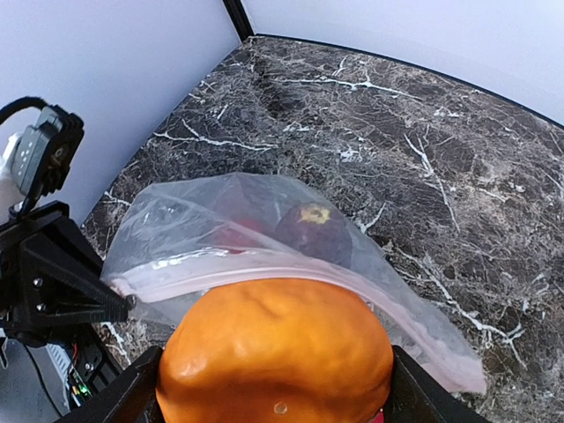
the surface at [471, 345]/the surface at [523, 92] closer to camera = surface at [471, 345]
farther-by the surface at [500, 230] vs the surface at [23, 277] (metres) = 0.18
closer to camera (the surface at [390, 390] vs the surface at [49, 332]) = surface at [390, 390]
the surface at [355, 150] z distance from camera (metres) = 0.43
